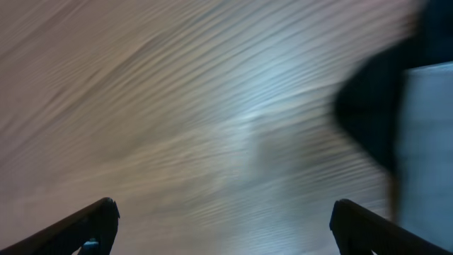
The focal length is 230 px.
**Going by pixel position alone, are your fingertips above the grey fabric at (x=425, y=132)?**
no

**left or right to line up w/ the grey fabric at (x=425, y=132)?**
right

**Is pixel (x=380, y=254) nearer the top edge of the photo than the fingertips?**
no

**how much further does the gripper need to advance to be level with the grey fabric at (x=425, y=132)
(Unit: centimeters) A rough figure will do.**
roughly 10 cm

